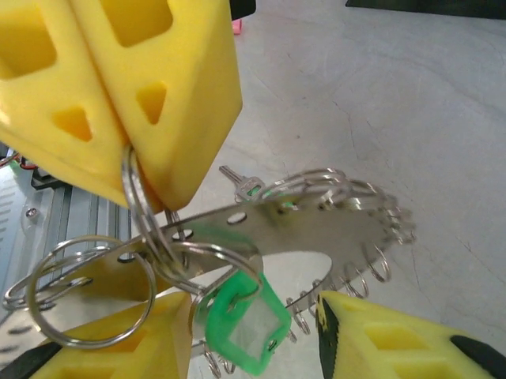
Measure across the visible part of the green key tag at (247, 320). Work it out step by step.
True size ≈ 2.6 cm
Endpoints: (224, 358), (270, 285)
Size in pixels = √((270 − 224)² + (358 − 285)²) = 86 px
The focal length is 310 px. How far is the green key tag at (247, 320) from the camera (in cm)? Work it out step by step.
Depth = focal length × true size / size in pixels = 310 × 2.6 / 86 = 9.4 cm
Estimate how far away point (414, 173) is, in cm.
27.1
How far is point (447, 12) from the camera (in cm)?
39.9
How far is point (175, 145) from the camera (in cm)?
5.2
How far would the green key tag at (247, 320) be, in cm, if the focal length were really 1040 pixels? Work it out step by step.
Depth = focal length × true size / size in pixels = 1040 × 2.6 / 86 = 31.4 cm
